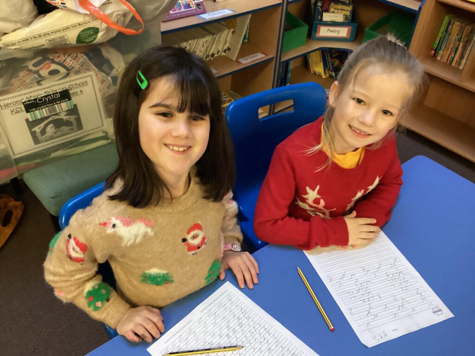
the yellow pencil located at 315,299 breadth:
0.007 m
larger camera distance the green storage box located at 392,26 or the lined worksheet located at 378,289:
The green storage box
